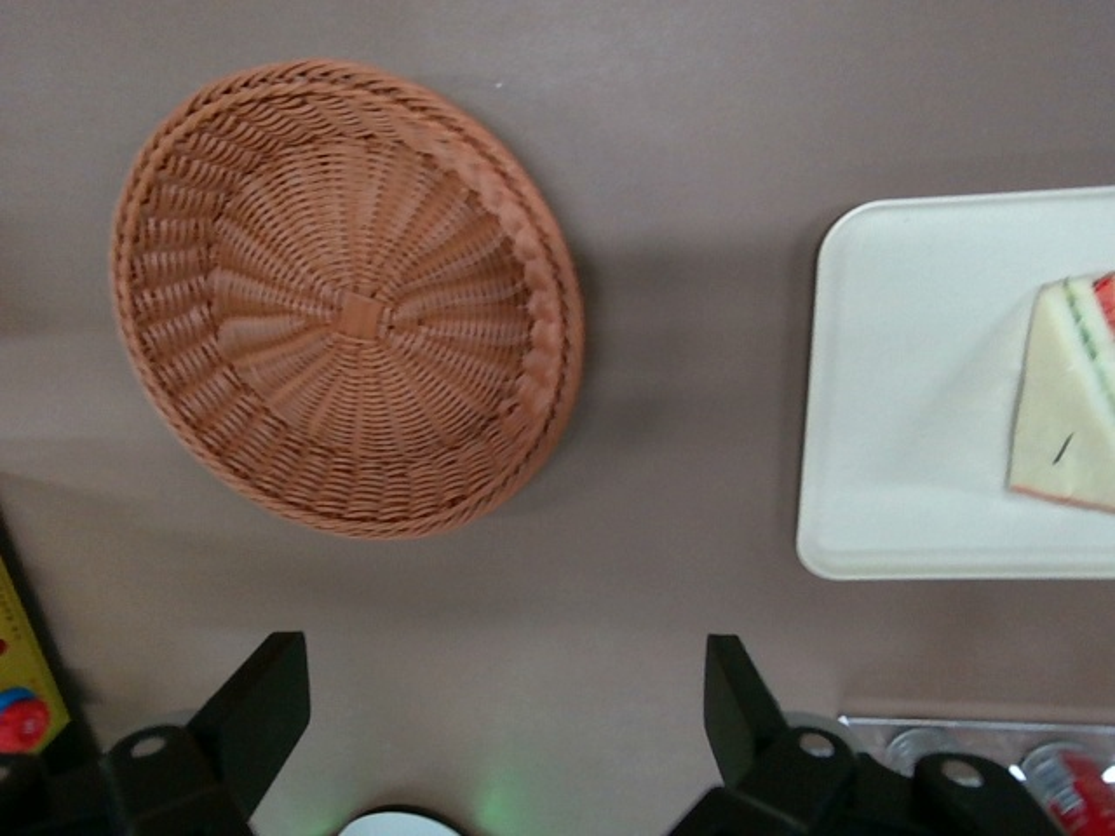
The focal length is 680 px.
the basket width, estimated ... 28.7 centimetres
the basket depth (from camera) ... 44.6 centimetres
